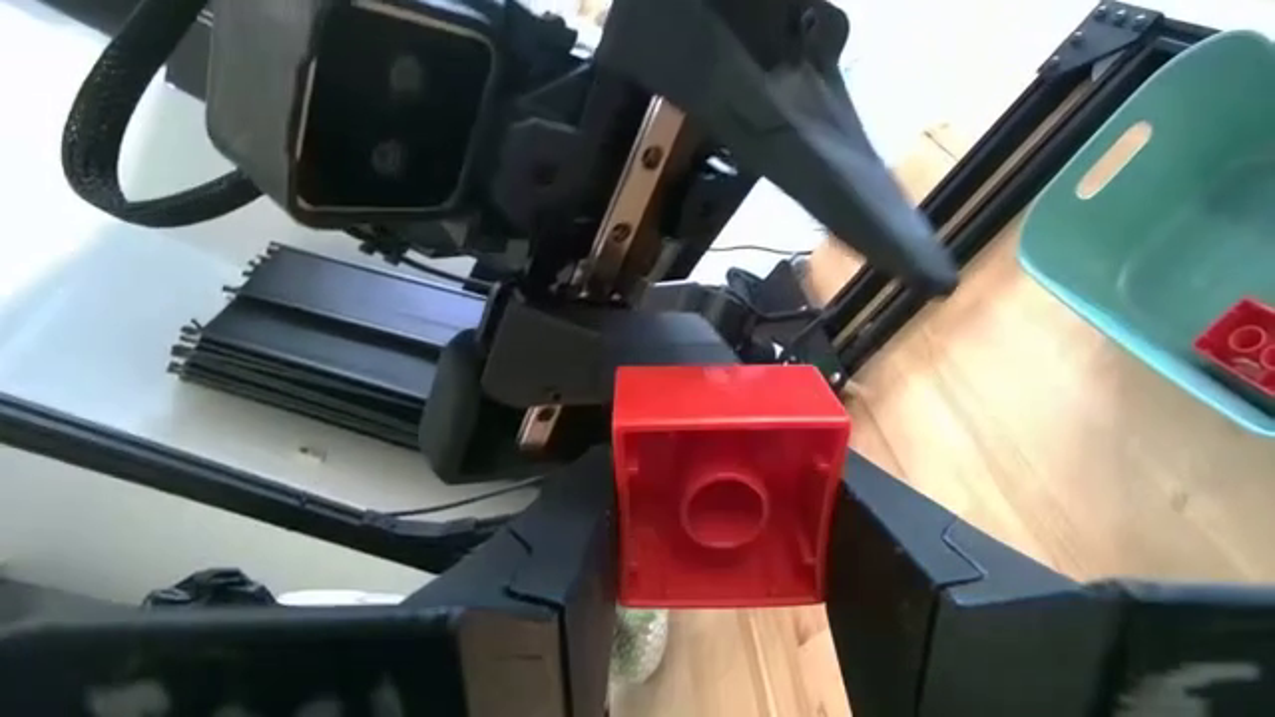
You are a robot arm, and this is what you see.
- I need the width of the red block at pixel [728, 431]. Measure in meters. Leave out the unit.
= 0.03
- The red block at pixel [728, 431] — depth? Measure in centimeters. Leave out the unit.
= 9
